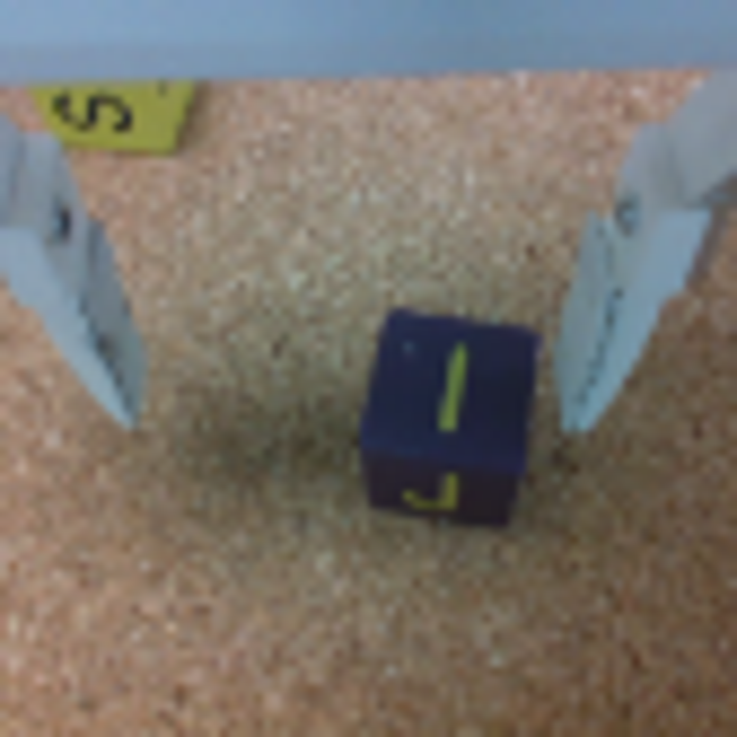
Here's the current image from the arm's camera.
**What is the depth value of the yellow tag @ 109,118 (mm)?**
Somewhere near 265 millimeters.

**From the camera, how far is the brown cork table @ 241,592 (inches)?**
It's about 8.3 inches away.

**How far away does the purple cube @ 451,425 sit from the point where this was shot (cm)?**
Looks like 17.9 centimeters.

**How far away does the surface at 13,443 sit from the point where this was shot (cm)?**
Looks like 23.0 centimeters.

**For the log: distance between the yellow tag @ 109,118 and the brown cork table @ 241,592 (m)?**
Around 0.142 meters.

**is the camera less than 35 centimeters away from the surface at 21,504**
Yes.

